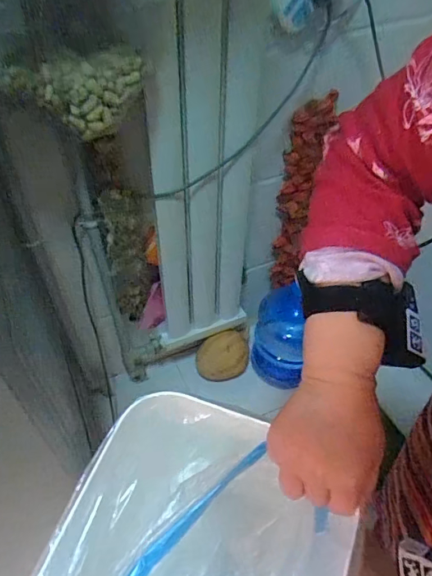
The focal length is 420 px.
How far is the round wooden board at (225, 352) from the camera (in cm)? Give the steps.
Edge pixels: (195, 355), (249, 355)
Real size ≈ 16.3 cm
Size in pixels = 249 - 195 = 54 px
Distance from the camera = focal length × real size / size in pixels = 420 × 16.3 / 54 = 126.8 cm
